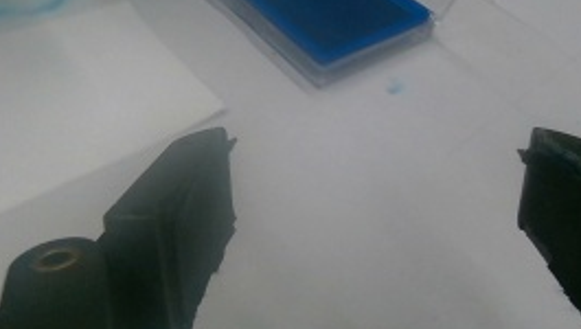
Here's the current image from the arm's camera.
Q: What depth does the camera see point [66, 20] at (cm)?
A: ~25.7 cm
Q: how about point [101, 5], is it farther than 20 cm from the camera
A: Yes
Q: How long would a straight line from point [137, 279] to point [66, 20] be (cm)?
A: ~22.8 cm
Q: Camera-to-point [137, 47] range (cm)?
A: ~24.8 cm
